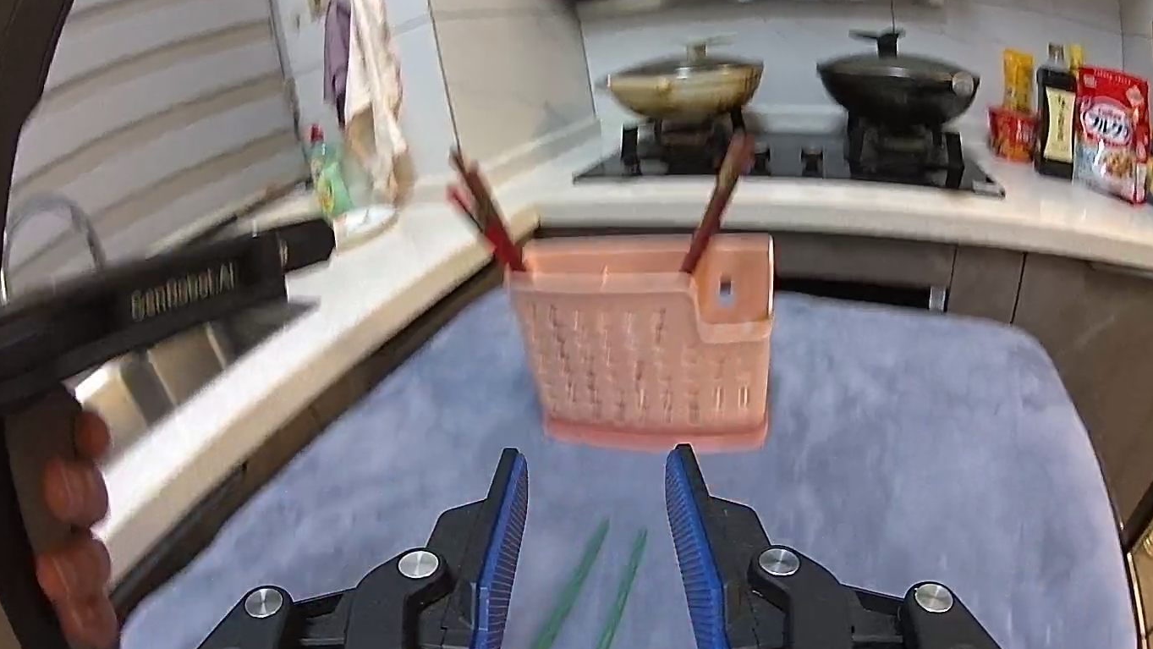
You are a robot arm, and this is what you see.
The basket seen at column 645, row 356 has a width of 17.7cm.
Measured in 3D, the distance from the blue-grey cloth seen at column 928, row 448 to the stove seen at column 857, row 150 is 68.7cm.
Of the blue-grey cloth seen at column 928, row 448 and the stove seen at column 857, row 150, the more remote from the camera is the stove.
